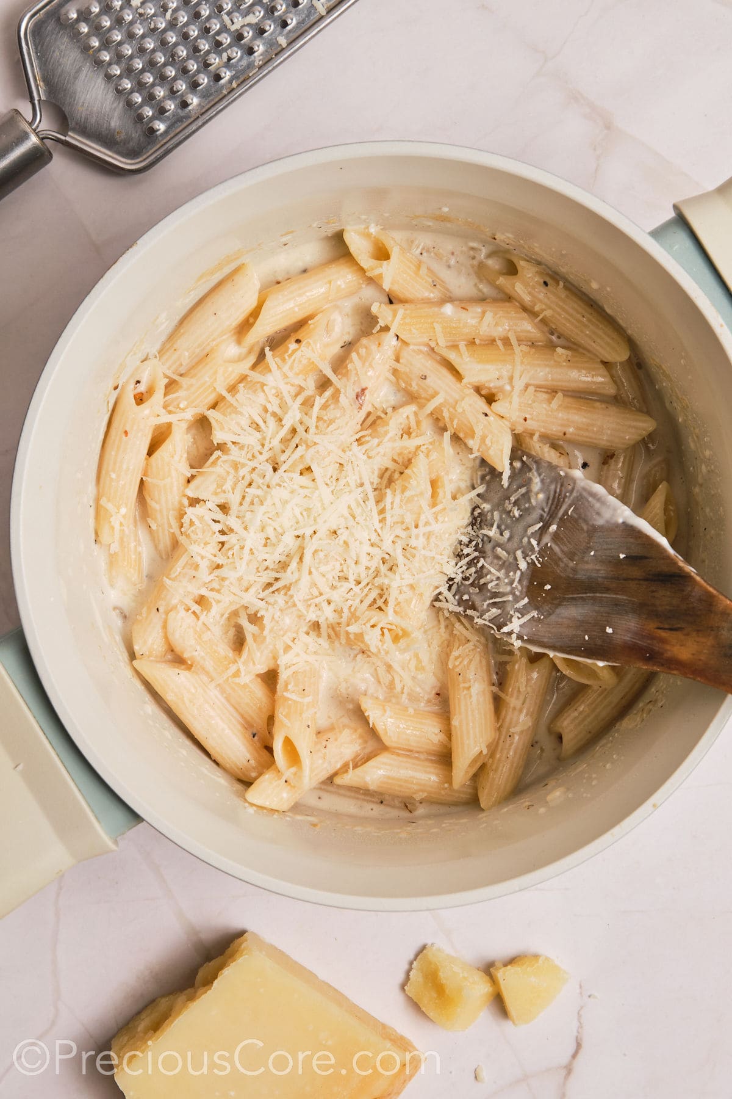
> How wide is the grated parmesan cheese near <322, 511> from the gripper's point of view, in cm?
roughly 10.2 cm
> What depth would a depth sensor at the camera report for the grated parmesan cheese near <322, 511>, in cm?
That's 34.7 cm.
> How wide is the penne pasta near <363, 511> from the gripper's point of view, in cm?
It measures about 20.2 cm.
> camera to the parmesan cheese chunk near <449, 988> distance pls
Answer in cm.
I'd estimate 38.6 cm.
